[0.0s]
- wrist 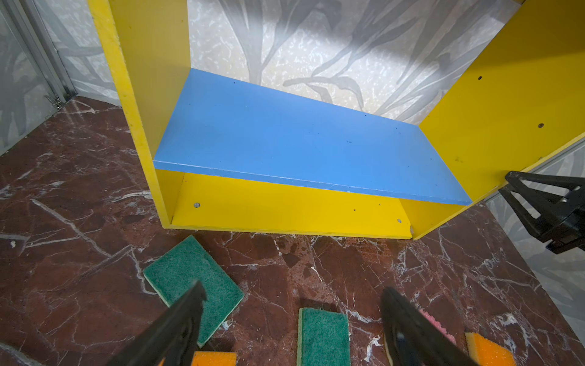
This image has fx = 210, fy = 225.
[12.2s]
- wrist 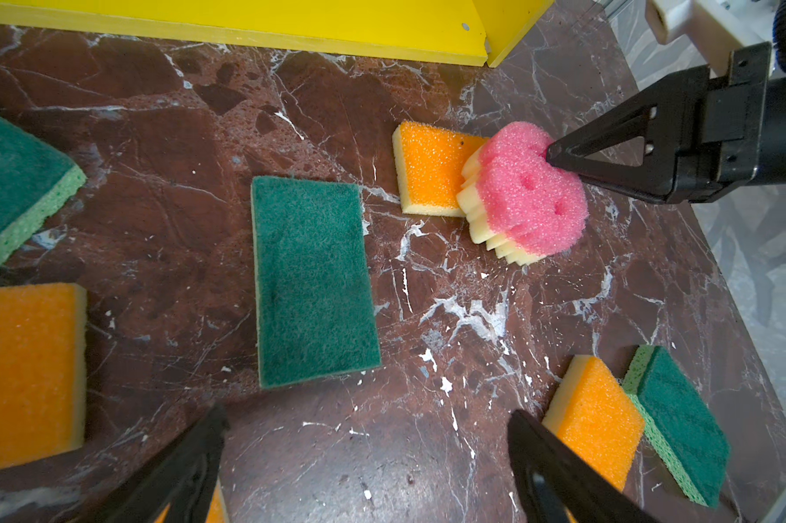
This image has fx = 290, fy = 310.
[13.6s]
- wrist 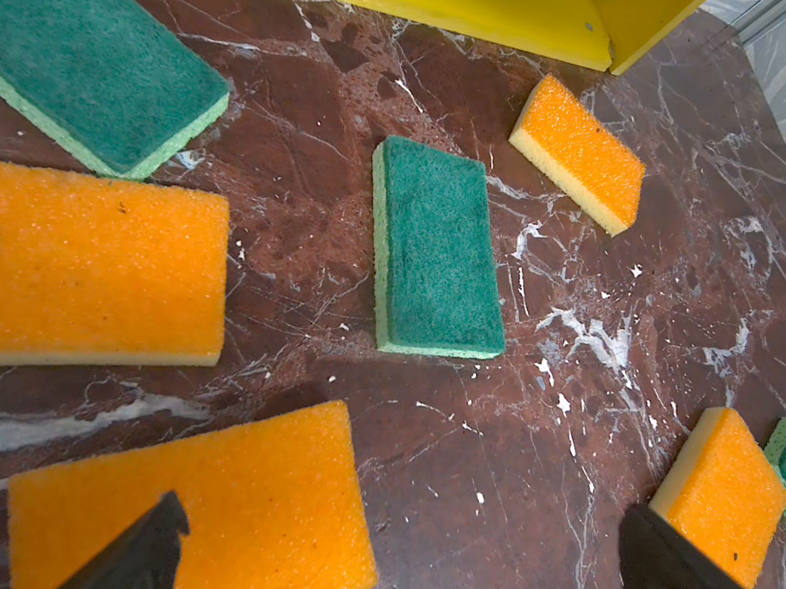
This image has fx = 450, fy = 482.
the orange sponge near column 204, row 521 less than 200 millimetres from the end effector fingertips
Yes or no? Yes.
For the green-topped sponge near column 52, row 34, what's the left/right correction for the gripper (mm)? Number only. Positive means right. -149
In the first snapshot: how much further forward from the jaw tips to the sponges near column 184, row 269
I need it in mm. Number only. 141
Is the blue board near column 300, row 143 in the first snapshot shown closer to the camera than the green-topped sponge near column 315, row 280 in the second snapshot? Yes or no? No.
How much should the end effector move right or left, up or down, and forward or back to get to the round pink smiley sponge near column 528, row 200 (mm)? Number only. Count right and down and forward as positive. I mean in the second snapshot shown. (125, -27, 152)
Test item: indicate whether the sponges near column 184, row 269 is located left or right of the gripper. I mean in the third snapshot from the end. left
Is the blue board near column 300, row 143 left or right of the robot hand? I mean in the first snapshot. right
